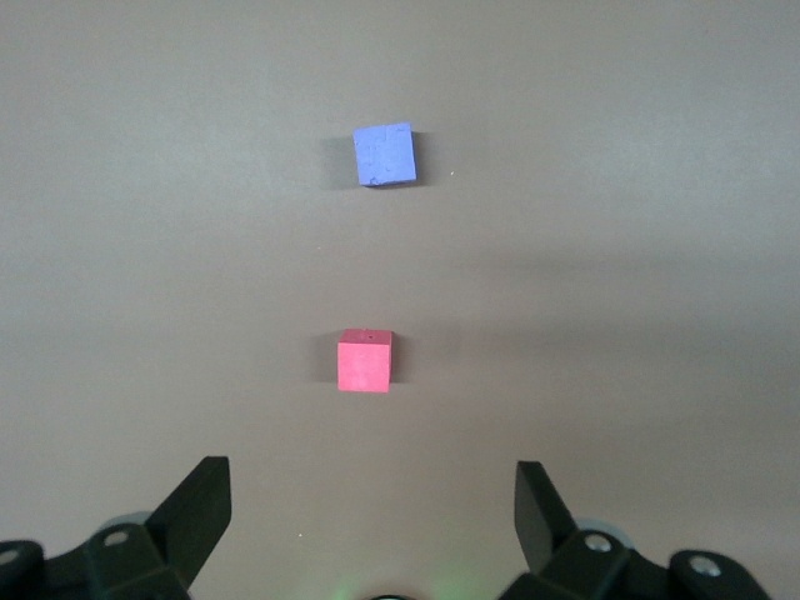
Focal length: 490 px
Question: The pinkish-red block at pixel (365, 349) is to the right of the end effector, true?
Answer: nope

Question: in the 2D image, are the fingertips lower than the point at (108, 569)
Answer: Nope.

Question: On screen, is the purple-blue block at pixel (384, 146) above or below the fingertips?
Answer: In the frame, the purple-blue block at pixel (384, 146) is above the fingertips.

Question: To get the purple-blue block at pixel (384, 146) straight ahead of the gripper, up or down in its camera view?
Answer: Shift up, then it points at the purple-blue block at pixel (384, 146).

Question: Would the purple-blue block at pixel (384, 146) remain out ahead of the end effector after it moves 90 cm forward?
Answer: nope

